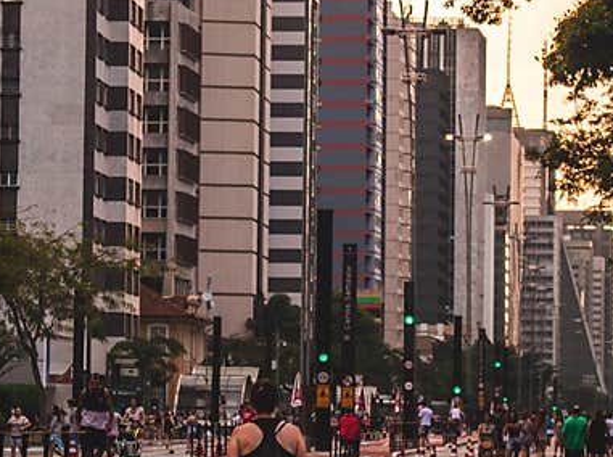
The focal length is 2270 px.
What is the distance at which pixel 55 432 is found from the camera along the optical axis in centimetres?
6191

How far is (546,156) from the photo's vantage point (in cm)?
5870

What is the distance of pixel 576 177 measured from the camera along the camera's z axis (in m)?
58.2

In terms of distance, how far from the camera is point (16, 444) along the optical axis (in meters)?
37.8

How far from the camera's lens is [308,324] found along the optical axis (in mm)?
66086

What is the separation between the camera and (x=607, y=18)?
51963 millimetres

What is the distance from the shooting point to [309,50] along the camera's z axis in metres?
67.8

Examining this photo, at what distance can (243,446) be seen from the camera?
13773mm
